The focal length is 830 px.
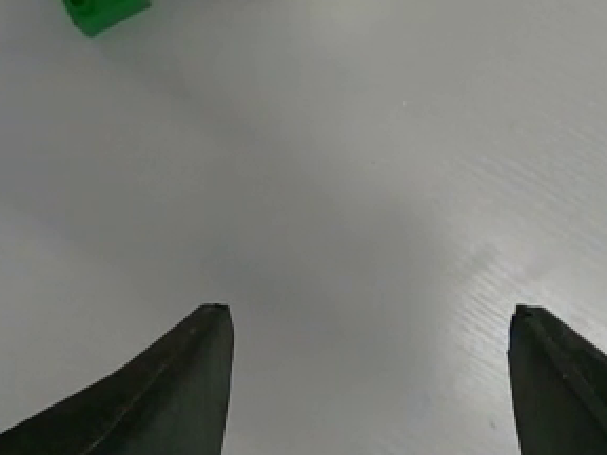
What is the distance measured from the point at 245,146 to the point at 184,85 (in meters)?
0.04

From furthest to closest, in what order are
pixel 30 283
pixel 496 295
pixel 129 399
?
1. pixel 30 283
2. pixel 496 295
3. pixel 129 399

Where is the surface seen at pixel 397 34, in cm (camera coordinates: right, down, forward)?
(4.2, -8.6, 36.6)

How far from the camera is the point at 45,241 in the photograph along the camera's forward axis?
37.9cm

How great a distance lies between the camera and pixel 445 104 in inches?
14.25

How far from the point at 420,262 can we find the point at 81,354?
154mm

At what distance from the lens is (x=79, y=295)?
0.38 metres

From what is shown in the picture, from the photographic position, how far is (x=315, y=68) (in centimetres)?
36.9

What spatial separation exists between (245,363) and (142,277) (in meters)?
0.06

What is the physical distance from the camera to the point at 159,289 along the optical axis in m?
0.37

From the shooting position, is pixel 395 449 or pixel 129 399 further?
pixel 395 449

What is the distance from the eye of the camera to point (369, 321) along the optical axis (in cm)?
36.1

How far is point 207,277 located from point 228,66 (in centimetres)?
9.4

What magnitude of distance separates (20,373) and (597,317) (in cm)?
25.3

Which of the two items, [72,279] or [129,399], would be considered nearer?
[129,399]

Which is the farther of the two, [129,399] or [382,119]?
[382,119]

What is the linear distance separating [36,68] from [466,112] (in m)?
0.19

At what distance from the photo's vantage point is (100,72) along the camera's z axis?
380 millimetres

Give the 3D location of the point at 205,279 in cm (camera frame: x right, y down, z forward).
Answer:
(-4.2, 2.2, 37.0)

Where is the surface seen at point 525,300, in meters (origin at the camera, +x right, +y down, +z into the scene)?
(0.097, 0.032, 0.354)

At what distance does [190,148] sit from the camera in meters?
0.37

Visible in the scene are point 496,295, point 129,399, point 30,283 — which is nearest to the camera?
point 129,399

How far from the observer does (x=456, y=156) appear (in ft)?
1.18
